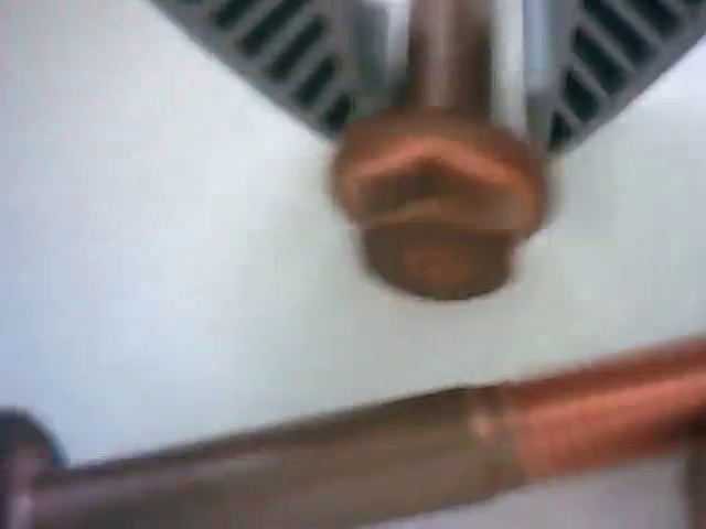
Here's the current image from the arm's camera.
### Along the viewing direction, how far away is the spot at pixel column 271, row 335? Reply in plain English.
From the lens, the spot at pixel column 271, row 335 is about 5.1 inches away.

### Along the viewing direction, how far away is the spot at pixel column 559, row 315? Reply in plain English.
From the lens, the spot at pixel column 559, row 315 is about 4.8 inches away.

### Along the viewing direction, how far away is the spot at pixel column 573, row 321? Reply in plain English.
From the lens, the spot at pixel column 573, row 321 is about 4.9 inches away.

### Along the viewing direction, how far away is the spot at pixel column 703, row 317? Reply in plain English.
From the lens, the spot at pixel column 703, row 317 is about 4.7 inches away.

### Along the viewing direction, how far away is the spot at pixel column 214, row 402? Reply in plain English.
From the lens, the spot at pixel column 214, row 402 is about 5.6 inches away.

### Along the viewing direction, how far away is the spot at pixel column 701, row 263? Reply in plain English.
From the lens, the spot at pixel column 701, row 263 is about 4.5 inches away.

